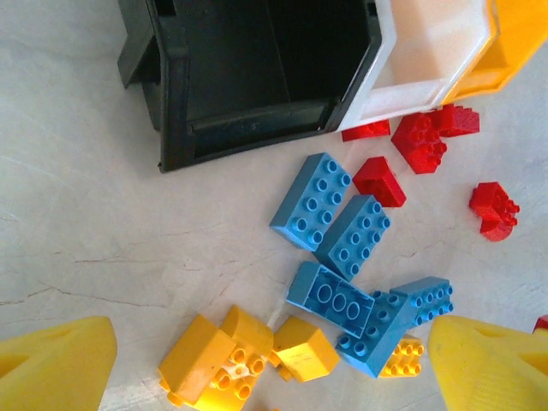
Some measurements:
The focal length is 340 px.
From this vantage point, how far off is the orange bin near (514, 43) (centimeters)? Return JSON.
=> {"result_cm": 32.1}
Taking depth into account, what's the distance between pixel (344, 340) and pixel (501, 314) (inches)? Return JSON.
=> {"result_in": 10.8}
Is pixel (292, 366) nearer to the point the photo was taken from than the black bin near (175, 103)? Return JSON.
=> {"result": false}
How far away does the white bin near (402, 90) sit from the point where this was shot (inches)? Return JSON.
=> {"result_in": 9.5}
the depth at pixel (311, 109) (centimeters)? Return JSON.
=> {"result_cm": 19.8}
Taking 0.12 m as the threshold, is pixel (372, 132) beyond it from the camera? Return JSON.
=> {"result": true}
